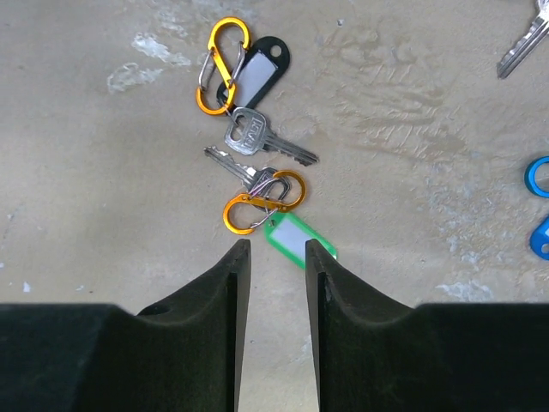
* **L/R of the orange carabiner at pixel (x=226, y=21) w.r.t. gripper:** left
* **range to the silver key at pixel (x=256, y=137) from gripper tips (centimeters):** 6.9
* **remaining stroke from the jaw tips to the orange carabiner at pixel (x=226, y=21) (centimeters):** 10.6
